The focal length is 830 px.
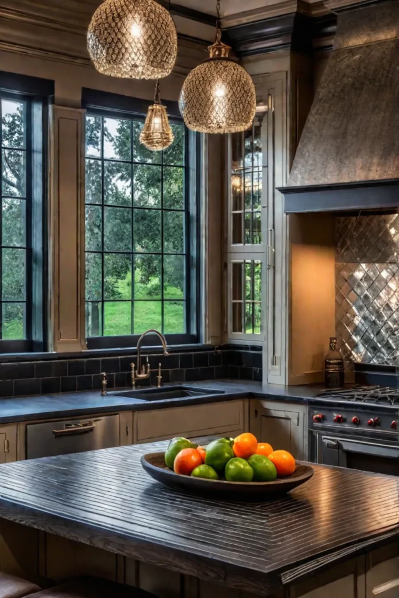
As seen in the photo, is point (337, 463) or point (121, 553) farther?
point (337, 463)

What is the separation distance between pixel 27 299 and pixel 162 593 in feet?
9.62

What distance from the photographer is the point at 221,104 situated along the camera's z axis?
2.93 m

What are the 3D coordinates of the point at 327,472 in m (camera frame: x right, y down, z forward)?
(0.47, 0.63, 3.04)

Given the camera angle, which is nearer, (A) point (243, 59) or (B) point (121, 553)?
(B) point (121, 553)

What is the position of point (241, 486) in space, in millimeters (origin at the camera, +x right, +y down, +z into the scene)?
(127, 567, 2521)

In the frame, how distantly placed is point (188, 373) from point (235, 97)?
3.10 metres

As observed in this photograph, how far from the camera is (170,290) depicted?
5863mm

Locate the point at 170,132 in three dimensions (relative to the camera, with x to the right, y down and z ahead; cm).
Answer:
(-13, -77, 386)

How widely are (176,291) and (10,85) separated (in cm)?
183

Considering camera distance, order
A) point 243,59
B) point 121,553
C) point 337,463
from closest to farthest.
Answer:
point 121,553 → point 337,463 → point 243,59

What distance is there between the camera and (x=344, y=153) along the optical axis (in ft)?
16.2

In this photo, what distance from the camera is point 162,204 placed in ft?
19.0

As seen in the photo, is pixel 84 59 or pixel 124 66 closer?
pixel 124 66

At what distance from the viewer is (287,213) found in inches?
208

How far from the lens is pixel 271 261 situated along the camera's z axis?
18.1ft

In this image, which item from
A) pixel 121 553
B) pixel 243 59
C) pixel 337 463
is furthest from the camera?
pixel 243 59

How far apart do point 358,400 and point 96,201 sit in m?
2.09

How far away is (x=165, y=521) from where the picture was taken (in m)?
2.33

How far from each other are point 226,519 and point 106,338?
10.3 feet

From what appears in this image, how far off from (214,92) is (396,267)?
2.79 m

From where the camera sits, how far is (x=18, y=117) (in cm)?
507

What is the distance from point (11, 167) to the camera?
5.05 meters
